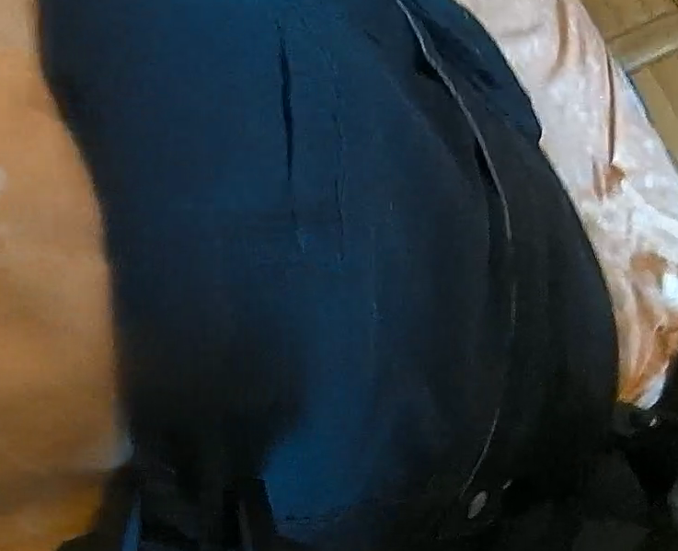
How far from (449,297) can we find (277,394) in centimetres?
10.6

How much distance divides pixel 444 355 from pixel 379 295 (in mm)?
46

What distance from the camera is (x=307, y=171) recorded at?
17.8 centimetres

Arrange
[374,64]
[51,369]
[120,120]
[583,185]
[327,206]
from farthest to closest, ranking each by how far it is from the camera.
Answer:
1. [583,185]
2. [374,64]
3. [327,206]
4. [120,120]
5. [51,369]

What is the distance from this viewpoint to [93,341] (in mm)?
101

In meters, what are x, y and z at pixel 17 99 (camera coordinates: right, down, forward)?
(-0.067, -0.041, 0.105)

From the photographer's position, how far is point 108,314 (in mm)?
105

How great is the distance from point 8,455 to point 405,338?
0.451ft

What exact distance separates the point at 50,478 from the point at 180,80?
0.370 ft

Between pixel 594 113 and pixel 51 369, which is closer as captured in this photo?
pixel 51 369

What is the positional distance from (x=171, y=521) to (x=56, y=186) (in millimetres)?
74

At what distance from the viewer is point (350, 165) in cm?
19.8

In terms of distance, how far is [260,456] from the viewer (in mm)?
135

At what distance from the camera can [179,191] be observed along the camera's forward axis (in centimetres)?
13.3

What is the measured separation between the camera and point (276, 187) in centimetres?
16.4

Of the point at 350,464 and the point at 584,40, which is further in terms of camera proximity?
the point at 584,40

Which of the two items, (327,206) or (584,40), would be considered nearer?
(327,206)

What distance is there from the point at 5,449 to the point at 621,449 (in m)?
0.43

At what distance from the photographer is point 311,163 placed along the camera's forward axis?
18.1cm

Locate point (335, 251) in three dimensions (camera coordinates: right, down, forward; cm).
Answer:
(-0.1, -0.7, 17.5)

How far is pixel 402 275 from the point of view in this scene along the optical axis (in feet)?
0.66

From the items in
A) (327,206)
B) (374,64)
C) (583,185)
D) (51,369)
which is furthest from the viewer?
(583,185)

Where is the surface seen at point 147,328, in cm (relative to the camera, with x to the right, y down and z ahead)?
(-3.9, 1.1, 11.2)
